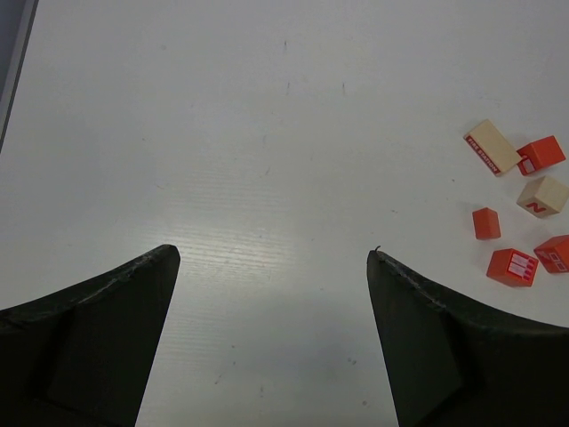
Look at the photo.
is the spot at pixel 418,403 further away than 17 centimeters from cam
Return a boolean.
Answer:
false
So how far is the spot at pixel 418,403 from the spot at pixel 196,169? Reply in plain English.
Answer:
Straight-line distance, the spot at pixel 418,403 to the spot at pixel 196,169: 32.7 centimeters.
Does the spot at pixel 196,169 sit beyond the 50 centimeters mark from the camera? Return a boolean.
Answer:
false
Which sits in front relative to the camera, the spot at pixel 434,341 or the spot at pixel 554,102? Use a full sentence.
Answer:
For the spot at pixel 434,341 versus the spot at pixel 554,102, closer to the camera is the spot at pixel 434,341.
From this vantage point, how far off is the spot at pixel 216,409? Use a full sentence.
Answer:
From the lens, the spot at pixel 216,409 is about 32.9 centimeters away.
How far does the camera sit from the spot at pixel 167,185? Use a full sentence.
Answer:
In camera coordinates, the spot at pixel 167,185 has a depth of 37.0 centimeters.
